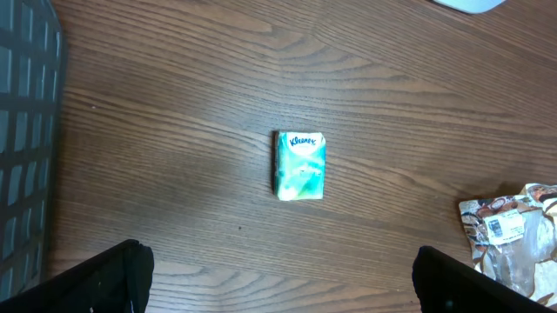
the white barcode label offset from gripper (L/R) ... Right: 12.0 inches.
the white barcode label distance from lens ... 14.8 inches.
